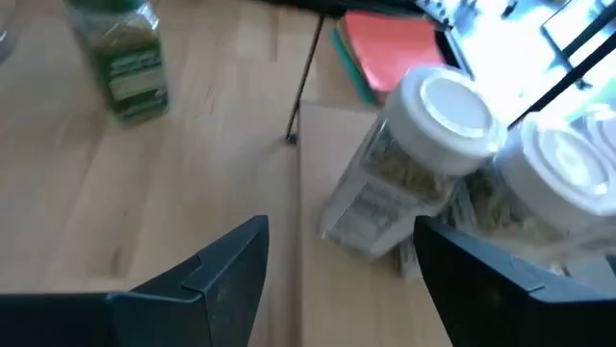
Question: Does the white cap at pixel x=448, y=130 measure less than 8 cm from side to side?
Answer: yes

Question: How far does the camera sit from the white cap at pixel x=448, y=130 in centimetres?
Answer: 11 cm

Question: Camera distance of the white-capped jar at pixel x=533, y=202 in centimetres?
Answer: 12 cm

